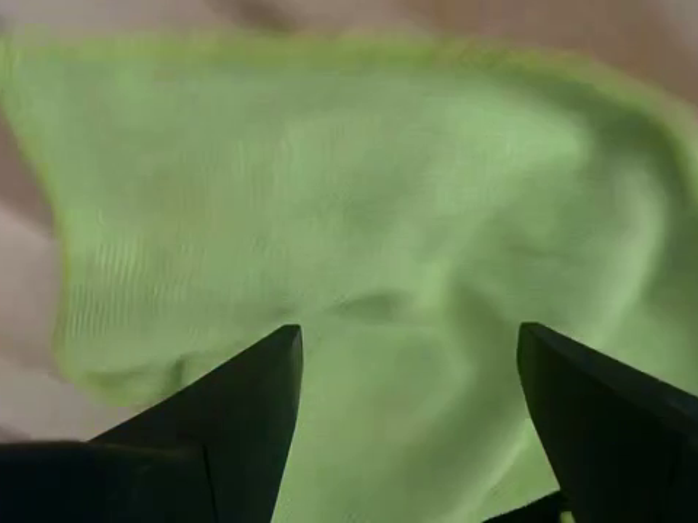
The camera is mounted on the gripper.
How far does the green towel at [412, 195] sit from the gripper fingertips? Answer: 3.5 centimetres
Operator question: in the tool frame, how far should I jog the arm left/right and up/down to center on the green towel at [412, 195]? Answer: 0.2 centimetres right and 3.1 centimetres up
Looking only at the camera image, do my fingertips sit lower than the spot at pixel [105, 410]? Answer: no
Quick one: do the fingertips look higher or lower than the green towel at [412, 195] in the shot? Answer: lower
